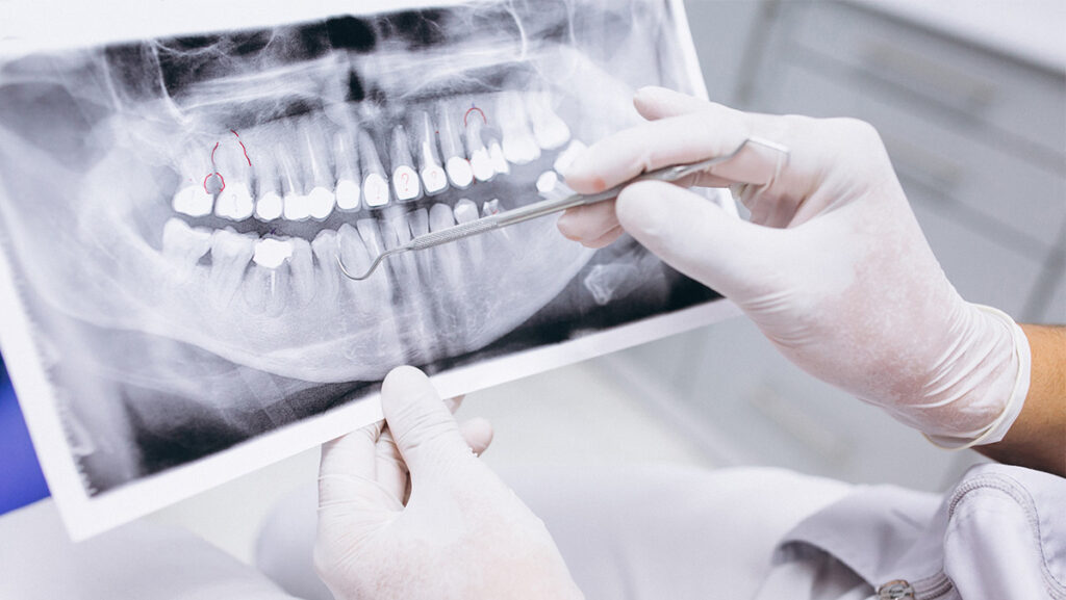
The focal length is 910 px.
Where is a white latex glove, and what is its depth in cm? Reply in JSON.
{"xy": [814, 258], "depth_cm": 33.3}
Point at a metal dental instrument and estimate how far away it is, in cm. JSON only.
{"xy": [564, 204], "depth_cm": 33.6}
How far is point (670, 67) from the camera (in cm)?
42.1
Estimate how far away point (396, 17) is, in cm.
36.4
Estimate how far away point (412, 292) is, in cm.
36.2
